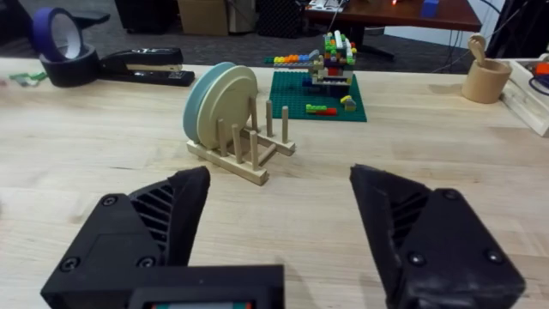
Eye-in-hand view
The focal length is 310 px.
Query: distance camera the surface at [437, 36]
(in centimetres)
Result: 283.4
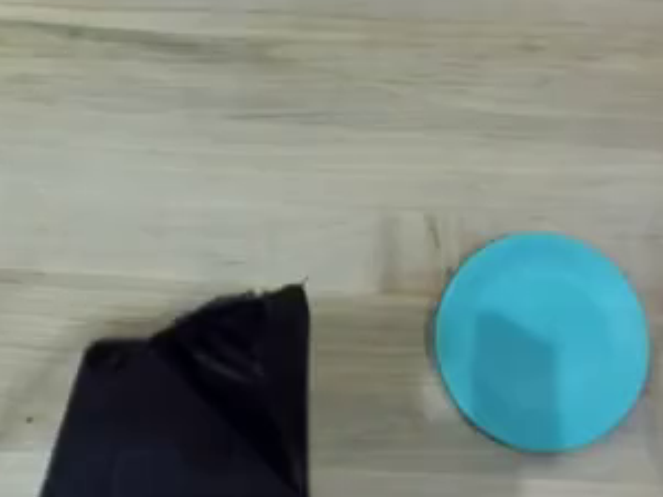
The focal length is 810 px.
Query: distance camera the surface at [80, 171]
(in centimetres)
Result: 43.0
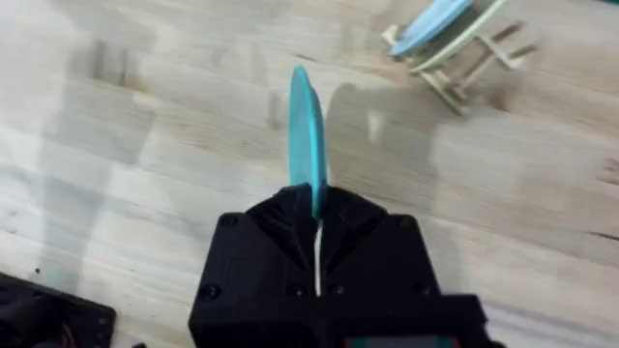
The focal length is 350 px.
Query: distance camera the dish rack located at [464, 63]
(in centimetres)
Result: 39.0
